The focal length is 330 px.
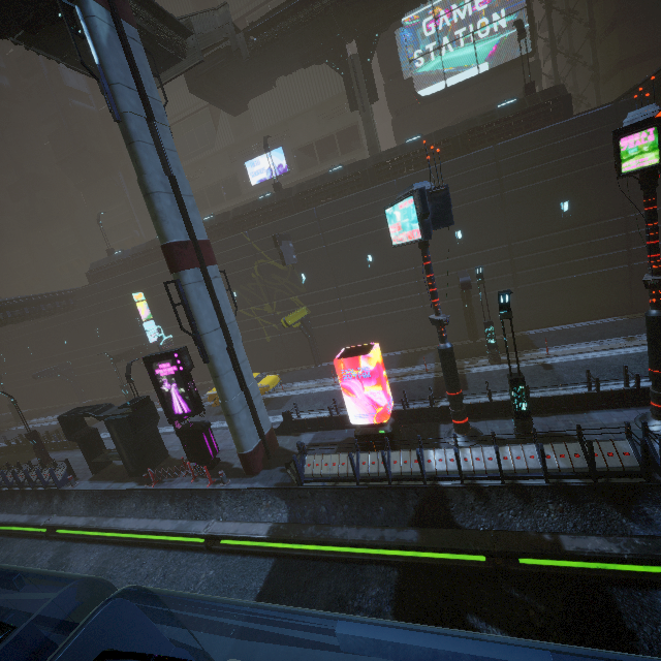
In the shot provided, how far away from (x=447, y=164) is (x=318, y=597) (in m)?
22.8

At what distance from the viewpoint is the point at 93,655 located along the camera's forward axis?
12.6ft

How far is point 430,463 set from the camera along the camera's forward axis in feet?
37.7

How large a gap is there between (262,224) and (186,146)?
26193 millimetres

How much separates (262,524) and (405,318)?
16.8m

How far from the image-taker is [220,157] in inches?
1617

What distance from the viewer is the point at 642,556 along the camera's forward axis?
7695 mm

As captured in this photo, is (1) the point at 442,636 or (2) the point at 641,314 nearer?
(1) the point at 442,636

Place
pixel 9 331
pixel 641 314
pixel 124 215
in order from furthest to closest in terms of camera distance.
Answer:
1. pixel 124 215
2. pixel 9 331
3. pixel 641 314

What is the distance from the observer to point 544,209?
2017cm

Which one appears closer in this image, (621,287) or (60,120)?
(621,287)

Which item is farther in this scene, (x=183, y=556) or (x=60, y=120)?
(x=60, y=120)

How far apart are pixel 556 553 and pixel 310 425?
10875 mm

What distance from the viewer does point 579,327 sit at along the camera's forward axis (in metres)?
20.4

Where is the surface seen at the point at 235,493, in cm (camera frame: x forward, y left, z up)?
(1395, 399, -687)

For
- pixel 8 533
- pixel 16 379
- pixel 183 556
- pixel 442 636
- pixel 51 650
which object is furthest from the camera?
pixel 16 379

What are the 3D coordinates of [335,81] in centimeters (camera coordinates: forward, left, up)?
(3494, -49, 2637)

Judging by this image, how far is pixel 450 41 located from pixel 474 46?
199cm

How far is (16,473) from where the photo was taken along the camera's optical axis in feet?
64.0

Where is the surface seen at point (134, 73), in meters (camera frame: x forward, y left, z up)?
(11.87, 7.03, 9.22)

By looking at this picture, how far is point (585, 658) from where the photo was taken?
6832mm

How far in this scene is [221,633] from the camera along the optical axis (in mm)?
9336

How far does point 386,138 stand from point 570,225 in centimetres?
6157
